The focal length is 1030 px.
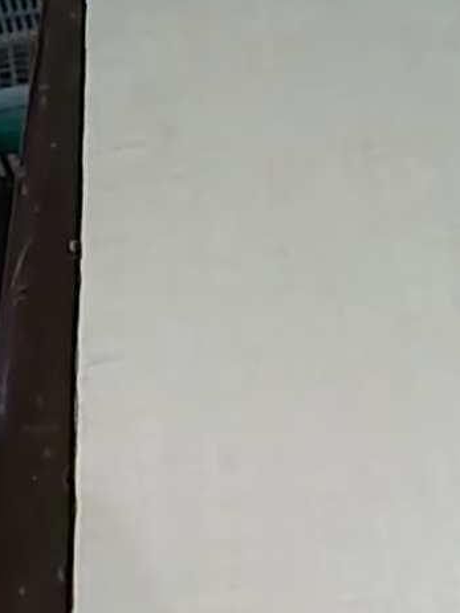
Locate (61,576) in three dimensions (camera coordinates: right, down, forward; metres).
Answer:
(-0.044, 0.071, 0.271)

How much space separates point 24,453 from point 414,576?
0.112 metres

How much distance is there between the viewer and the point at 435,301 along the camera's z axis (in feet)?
1.004

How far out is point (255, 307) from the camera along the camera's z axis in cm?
31.0

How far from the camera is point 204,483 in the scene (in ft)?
0.911

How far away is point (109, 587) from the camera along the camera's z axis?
0.265m

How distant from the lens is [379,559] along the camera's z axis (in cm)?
26.5

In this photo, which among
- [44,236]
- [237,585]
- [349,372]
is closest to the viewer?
[237,585]

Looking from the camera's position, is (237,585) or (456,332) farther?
(456,332)

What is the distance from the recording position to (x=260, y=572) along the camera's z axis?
265mm

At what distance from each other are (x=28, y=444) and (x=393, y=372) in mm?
106

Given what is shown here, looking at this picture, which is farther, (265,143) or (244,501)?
(265,143)

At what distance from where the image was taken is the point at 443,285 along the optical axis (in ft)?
1.012

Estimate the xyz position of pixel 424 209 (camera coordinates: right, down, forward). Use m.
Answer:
(0.061, -0.030, 0.322)

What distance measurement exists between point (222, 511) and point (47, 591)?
0.050 meters

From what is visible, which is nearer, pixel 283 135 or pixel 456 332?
pixel 456 332

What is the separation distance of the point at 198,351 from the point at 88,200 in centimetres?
6.9

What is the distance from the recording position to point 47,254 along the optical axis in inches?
12.86

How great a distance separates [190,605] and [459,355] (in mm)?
104

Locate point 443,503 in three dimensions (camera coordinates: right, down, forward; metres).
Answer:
(0.056, 0.052, 0.273)

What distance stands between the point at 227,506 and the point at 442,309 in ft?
0.288

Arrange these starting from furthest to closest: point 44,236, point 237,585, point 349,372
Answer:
point 44,236 > point 349,372 > point 237,585

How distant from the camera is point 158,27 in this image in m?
0.381
